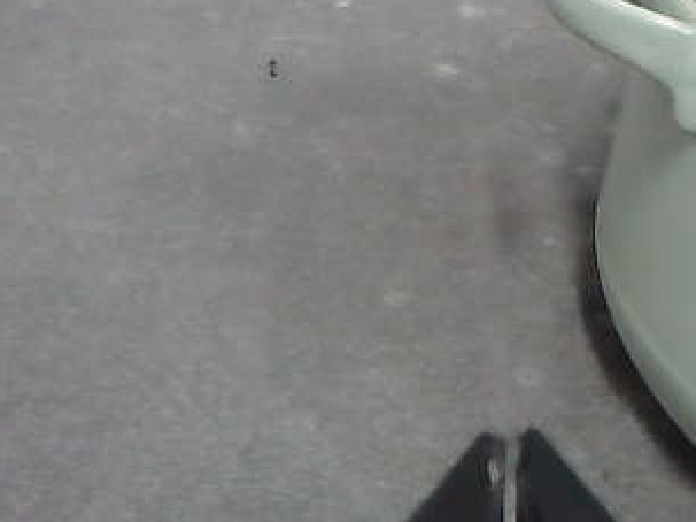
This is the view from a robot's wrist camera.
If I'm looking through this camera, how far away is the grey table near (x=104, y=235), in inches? 14 inches
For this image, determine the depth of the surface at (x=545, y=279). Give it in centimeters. 35 centimeters
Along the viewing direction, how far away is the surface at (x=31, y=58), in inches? 18 inches
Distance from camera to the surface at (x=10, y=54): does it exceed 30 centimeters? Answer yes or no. yes
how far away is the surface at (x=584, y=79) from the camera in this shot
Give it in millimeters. 482 millimeters
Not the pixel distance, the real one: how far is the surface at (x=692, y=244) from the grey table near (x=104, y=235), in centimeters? 20 centimeters
